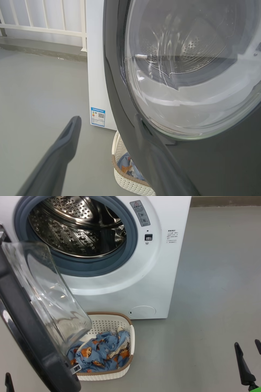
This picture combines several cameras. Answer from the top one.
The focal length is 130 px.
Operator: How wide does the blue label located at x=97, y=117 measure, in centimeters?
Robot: 6.2cm
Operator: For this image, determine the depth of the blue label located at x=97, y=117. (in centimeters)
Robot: 58.0cm
